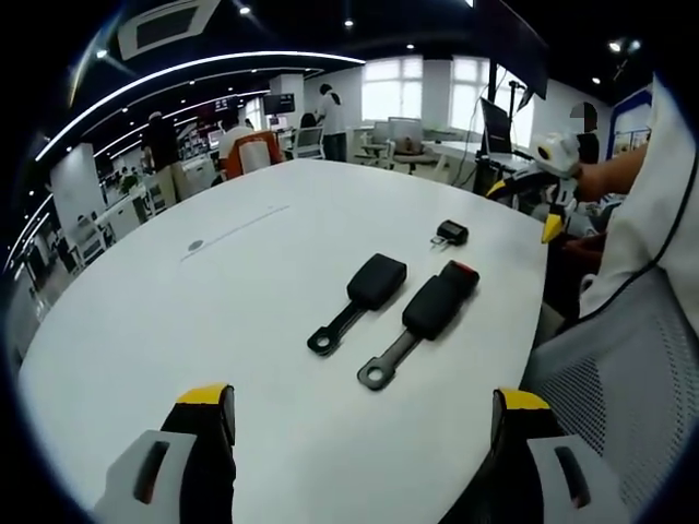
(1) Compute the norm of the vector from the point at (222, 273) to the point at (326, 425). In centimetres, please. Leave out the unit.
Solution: 25.9
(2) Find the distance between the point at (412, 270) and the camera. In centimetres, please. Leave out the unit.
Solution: 32.2
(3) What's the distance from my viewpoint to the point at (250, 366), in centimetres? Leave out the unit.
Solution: 19.7
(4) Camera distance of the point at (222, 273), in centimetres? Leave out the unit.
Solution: 30.2
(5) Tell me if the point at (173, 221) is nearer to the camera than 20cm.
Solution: Nope.
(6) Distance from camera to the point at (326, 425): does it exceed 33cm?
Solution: Nope.
